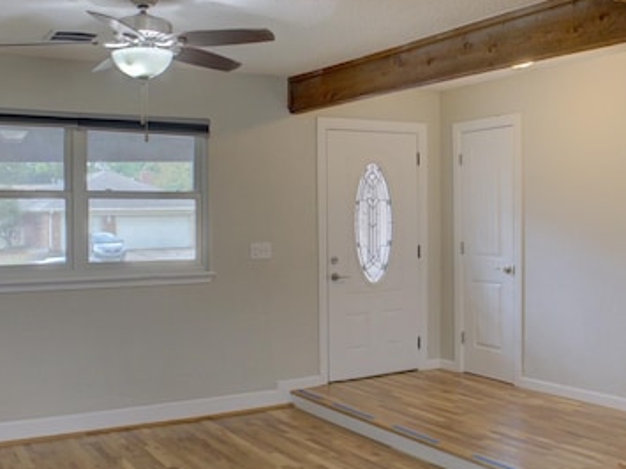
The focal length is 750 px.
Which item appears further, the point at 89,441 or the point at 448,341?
the point at 448,341

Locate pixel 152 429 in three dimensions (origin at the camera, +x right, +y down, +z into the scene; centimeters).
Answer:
(-112, 135, 520)

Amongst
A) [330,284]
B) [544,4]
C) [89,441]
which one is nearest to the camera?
[544,4]

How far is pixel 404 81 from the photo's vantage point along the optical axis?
4.73 metres

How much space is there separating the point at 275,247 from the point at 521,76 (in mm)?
2309

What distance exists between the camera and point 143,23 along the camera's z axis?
346cm

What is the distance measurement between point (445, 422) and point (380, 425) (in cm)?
42

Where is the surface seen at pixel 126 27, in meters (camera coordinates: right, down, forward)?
(-0.85, -0.94, 3.35)

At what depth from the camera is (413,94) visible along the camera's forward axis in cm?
639

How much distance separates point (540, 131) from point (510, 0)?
2.12 m

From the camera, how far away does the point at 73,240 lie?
200 inches

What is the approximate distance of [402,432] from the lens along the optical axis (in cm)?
465

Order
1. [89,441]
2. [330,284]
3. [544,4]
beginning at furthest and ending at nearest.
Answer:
[330,284], [89,441], [544,4]

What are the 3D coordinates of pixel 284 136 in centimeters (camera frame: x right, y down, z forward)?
(-22, -77, 582)

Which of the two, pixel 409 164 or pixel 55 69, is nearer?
pixel 55 69

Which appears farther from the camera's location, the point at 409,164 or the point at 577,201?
the point at 409,164

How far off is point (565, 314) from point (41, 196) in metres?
3.79

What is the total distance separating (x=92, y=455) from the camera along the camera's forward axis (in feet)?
15.1

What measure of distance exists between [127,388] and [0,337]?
0.93 metres

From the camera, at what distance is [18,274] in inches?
194

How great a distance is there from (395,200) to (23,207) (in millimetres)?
2983

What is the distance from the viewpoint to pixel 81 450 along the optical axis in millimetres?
4703

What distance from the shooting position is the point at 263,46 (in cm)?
462
